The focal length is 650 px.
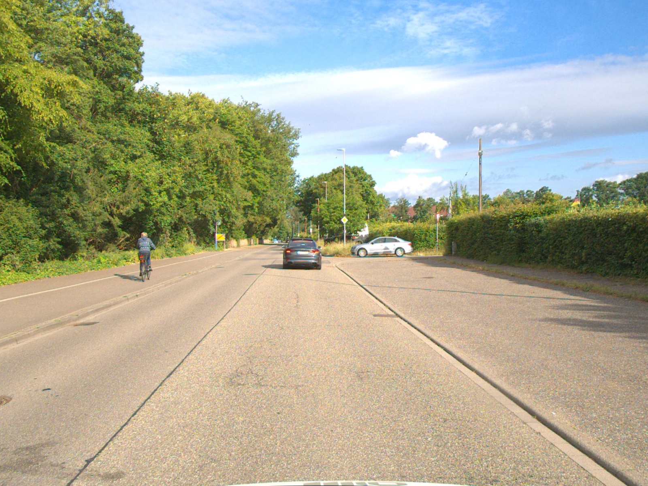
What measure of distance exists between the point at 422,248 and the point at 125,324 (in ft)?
125

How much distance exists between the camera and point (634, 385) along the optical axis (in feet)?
22.5

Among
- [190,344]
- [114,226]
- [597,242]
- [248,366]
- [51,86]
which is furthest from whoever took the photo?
[114,226]

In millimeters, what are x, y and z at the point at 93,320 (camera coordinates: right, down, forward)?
(-4998, 1605, 14188)

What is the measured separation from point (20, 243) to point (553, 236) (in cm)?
1855

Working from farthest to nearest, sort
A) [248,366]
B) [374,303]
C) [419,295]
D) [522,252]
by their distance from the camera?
[522,252], [419,295], [374,303], [248,366]

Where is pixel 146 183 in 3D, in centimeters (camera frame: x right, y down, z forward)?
(-964, -310, 3546)

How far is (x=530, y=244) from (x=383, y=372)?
19266mm

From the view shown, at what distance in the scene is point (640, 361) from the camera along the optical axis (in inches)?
315

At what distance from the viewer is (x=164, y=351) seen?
30.9 ft

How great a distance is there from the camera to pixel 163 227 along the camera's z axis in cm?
4239

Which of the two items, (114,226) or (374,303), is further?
(114,226)

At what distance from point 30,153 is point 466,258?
21790 millimetres

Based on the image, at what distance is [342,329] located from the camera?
11.5 metres

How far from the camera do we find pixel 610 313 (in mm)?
12567

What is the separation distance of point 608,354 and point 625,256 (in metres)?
11.1

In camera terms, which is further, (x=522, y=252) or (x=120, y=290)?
(x=522, y=252)

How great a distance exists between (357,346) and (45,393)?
4.44 meters

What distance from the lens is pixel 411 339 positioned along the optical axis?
416 inches

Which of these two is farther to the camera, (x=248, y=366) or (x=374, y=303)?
(x=374, y=303)

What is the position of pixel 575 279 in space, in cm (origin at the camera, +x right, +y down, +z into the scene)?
(745, 103, 1939)

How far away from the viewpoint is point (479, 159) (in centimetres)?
4879

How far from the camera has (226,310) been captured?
48.5 ft
